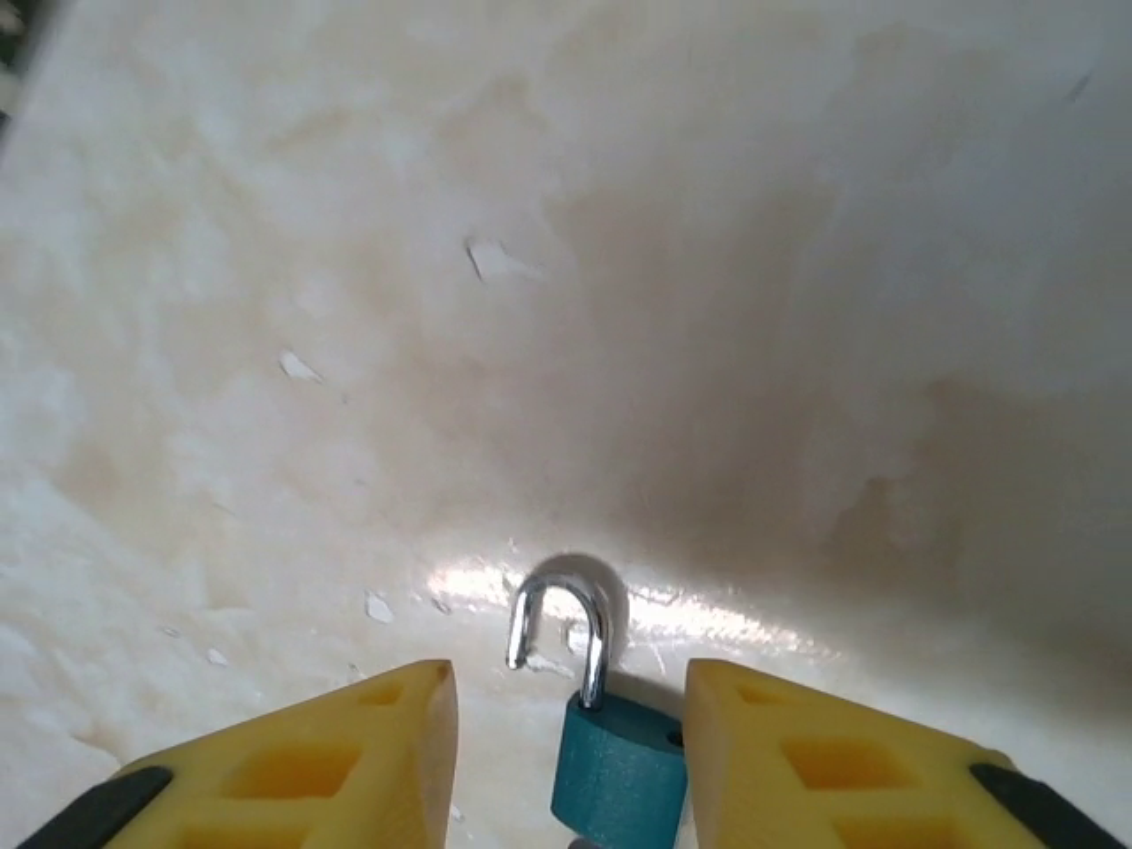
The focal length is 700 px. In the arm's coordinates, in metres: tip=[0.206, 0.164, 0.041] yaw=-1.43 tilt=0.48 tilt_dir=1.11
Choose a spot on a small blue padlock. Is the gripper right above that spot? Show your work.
Small blue padlock: at (619, 775)
Where the gripper would land: (646, 595)
Offset right in the image ≈ -0.001 m
Offset up in the image ≈ -0.029 m
Image right, in the arm's axes = (cos(yaw), sin(yaw)) = (cos(-1.43), sin(-1.43)) = (0.140, -0.990)
Image up, in the arm's axes = (-sin(yaw), cos(yaw)) = (0.990, 0.140)
Move = offset right × image right + offset up × image up = -0.001 × (0.140, -0.990) + (-0.029) × (0.990, 0.140) = (-0.029, -0.003) m
New position = tip + move = (0.206, 0.164) + (-0.029, -0.003) = (0.177, 0.161) m
Distance to move = √((-0.029)² + (-0.003)²) = 0.029 m
Lined up (within 0.02 m)? 0.029 ≥ 0.02, so no
